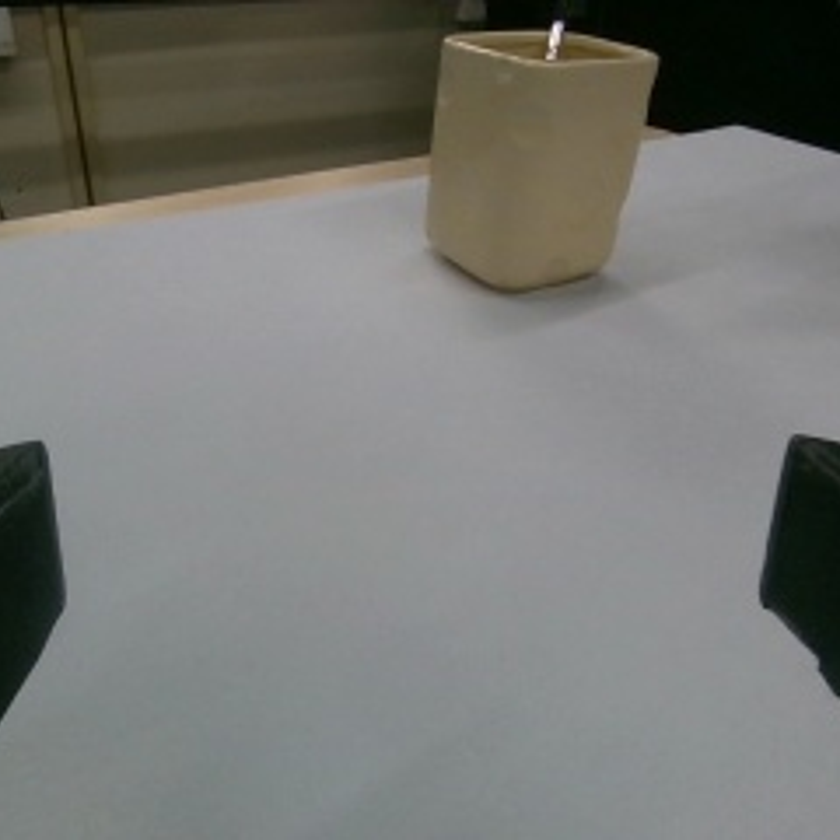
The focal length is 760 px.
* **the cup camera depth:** 0.328 metres
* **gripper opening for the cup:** 0.098 metres
